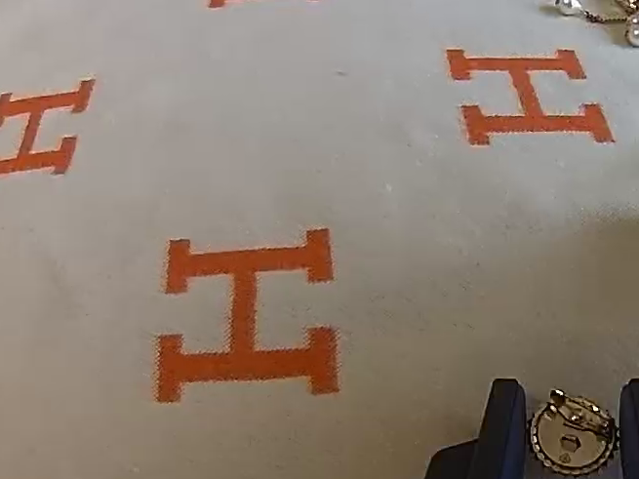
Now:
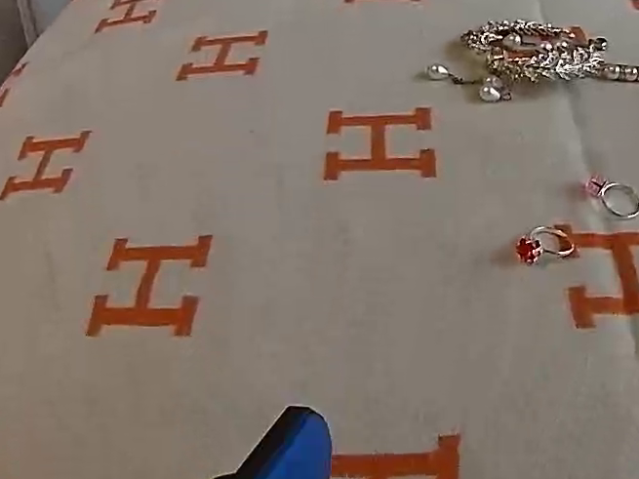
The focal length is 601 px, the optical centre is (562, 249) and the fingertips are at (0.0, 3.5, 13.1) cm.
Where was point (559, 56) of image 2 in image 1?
out of view
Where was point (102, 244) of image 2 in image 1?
[148, 250]
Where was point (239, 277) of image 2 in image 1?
[392, 294]
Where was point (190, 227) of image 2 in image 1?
[281, 218]
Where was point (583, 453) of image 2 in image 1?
out of view
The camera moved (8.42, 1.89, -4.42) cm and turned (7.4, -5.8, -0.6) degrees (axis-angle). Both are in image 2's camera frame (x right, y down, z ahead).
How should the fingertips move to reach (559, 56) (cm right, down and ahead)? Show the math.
Match in image 1: out of view, so can't triangulate
Estimated depth: about 27.1 cm
Right of the camera: about -0.1 cm
Down from the camera: about -9.0 cm
From the fingertips = (right, down, depth) - fingertips = (-0.1, -9.0, 27.1) - (0.0, 3.5, 13.1) = (-0.1, -12.5, 14.0) cm
Between the fingers? no
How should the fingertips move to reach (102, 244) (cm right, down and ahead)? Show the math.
Match in image 1: (148, 250)
Lens distortion: too large to triangulate
Estimated depth: about 18.4 cm
Right of the camera: about -17.9 cm
Down from the camera: about -0.2 cm
From the fingertips = (right, down, depth) - fingertips = (-17.9, -0.2, 18.4) - (0.0, 3.5, 13.1) = (-17.9, -3.7, 5.3) cm
Between the fingers? no
